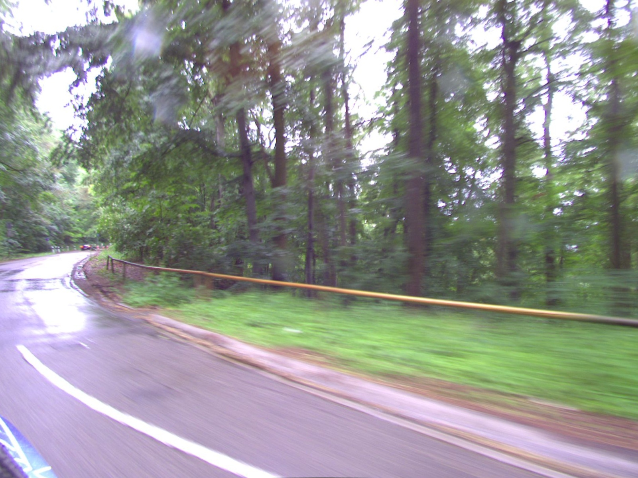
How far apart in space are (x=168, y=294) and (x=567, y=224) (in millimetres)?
13614

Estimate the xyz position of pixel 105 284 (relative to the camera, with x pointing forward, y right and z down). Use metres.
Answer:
(15.33, -8.12, 1.68)

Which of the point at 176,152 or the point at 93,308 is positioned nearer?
the point at 93,308

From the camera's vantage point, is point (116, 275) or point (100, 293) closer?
point (100, 293)

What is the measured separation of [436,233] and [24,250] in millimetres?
57148

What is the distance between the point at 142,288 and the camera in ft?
41.1

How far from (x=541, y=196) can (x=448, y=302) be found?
1104 centimetres

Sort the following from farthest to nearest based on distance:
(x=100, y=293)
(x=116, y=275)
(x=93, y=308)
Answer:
(x=116, y=275), (x=100, y=293), (x=93, y=308)

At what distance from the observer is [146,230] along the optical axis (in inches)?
1134

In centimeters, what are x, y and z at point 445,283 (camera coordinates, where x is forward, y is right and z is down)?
(1684, 541, 185)

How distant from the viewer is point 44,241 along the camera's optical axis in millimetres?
62521

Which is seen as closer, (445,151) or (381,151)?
(381,151)

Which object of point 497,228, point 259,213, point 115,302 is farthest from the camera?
point 259,213

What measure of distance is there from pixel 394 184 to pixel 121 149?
70.4 feet

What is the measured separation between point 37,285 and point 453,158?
65.3 feet

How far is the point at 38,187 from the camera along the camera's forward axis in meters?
39.4

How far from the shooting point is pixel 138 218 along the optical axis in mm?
26047

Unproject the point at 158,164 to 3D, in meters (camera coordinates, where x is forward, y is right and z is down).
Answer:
(21.90, -8.74, -3.98)

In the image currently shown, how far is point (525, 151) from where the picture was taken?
74.8ft

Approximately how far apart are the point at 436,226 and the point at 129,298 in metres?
12.6

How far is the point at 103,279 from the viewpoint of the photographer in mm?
16806

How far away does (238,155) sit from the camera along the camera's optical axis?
21679 mm

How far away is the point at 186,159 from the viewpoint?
21.6 m
